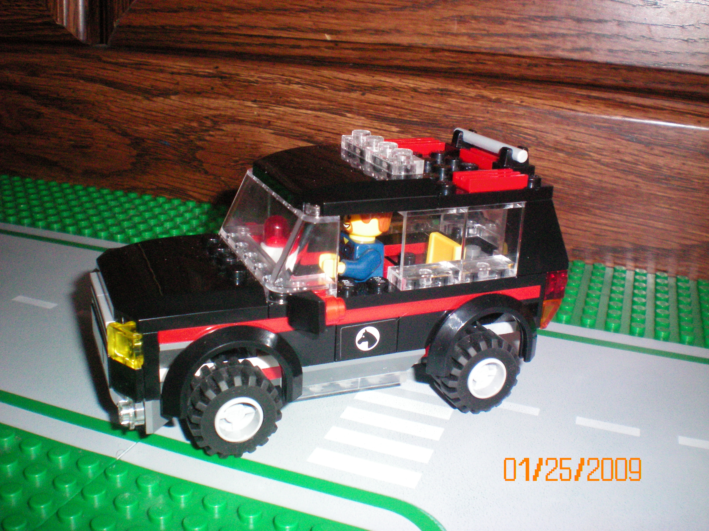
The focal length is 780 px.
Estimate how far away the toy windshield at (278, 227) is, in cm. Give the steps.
Endpoints: (221, 227), (336, 287)
True size: about 3.2 cm
Apparent size = sqrt((336 - 221)^2 + (287 - 227)^2) = 130 px
Depth = focal length * true size / apparent size = 780 * 3.2 / 130 = 19.2 cm
